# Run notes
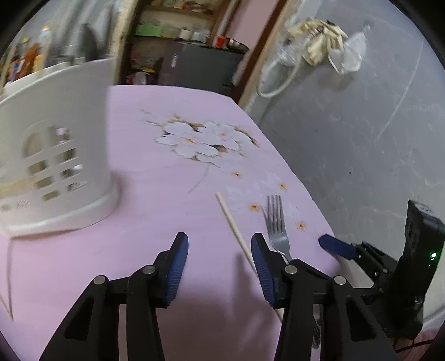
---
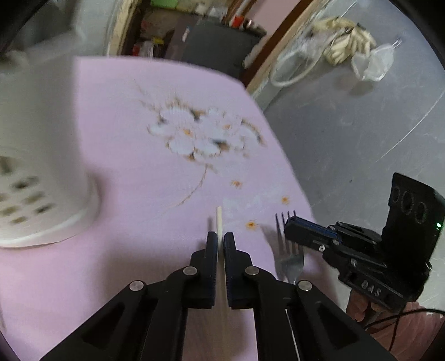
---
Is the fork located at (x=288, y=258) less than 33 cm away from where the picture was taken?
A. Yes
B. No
A. Yes
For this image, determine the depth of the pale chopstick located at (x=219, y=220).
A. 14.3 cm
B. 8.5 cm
A. 14.3 cm
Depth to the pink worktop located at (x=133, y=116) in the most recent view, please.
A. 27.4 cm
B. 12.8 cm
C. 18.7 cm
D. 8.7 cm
C. 18.7 cm
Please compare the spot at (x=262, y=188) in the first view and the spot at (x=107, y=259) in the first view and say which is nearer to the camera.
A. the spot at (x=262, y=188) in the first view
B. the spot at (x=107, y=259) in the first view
B. the spot at (x=107, y=259) in the first view
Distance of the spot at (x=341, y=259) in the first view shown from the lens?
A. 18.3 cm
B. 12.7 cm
A. 18.3 cm
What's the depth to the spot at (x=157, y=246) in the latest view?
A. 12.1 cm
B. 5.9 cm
A. 12.1 cm
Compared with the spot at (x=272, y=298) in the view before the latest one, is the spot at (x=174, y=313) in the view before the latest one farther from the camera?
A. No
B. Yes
B. Yes
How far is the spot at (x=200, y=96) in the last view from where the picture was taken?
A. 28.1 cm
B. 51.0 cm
A. 28.1 cm
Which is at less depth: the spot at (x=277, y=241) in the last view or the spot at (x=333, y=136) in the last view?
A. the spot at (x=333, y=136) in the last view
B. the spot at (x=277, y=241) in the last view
B. the spot at (x=277, y=241) in the last view
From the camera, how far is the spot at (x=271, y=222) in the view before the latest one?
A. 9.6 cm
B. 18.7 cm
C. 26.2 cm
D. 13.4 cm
B. 18.7 cm
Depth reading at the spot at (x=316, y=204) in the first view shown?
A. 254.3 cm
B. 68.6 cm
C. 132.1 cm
B. 68.6 cm
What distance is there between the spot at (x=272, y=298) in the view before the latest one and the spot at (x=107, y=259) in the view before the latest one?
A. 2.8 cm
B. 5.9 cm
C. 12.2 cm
C. 12.2 cm
